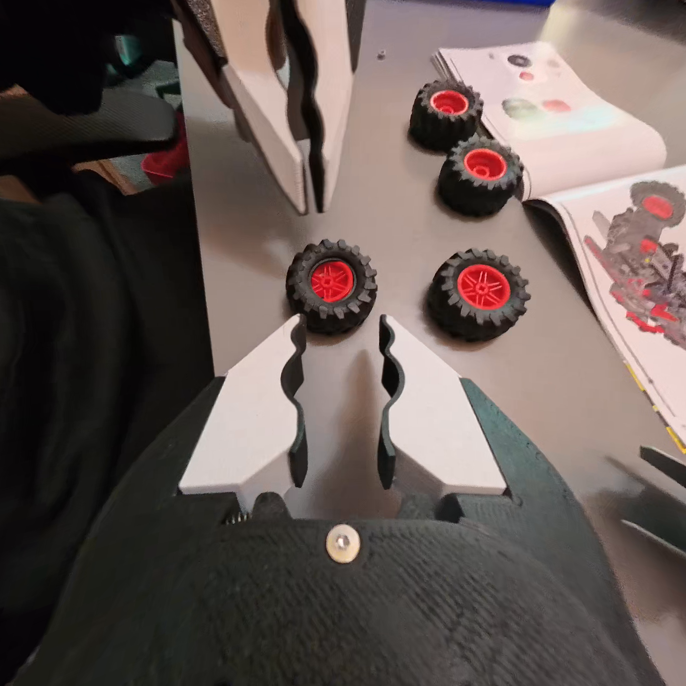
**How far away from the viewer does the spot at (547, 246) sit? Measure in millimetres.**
The camera is separated from the spot at (547, 246) by 211 mm.

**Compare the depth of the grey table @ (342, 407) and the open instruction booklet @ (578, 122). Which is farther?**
Of the grey table @ (342, 407) and the open instruction booklet @ (578, 122), the one sitting further away is the open instruction booklet.

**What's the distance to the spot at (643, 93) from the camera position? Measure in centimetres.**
Along the camera's viewing axis, the spot at (643, 93) is 28 cm out.

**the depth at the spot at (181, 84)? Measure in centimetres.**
In camera coordinates, the spot at (181, 84) has a depth of 27 cm.

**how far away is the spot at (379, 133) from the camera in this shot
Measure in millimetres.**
The spot at (379, 133) is at a depth of 251 mm.

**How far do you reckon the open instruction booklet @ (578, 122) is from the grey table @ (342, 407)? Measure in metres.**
The open instruction booklet @ (578, 122) and the grey table @ (342, 407) sit about 0.32 m from each other.

